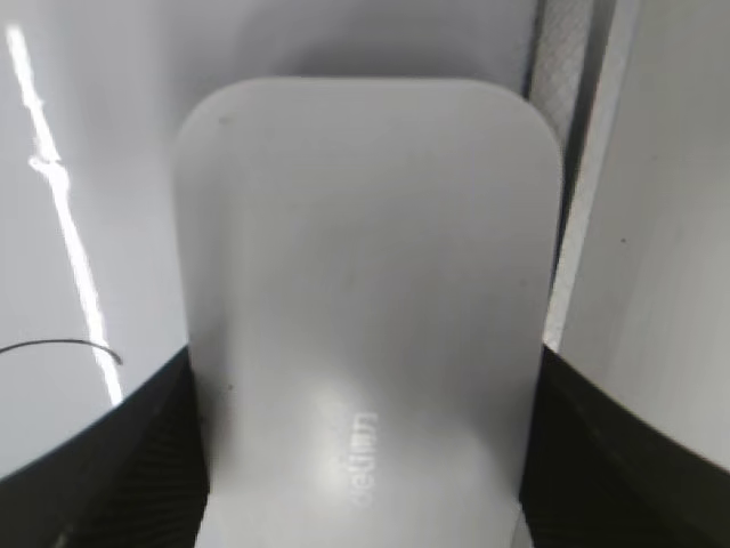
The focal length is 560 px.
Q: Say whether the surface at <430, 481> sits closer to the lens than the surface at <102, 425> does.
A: no
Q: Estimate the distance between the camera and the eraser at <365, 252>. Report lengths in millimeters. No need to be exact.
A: The eraser at <365, 252> sits about 91 millimetres away.
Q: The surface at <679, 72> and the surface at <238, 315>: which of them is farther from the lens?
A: That would be the surface at <679, 72>.
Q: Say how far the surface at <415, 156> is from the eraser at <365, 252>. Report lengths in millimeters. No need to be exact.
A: 17 millimetres or so.
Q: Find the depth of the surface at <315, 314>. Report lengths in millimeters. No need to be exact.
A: The surface at <315, 314> sits about 94 millimetres away.
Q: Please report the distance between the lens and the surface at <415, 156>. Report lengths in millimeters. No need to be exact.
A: I'd say 88 millimetres.
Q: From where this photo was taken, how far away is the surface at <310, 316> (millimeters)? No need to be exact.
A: 94 millimetres, roughly.
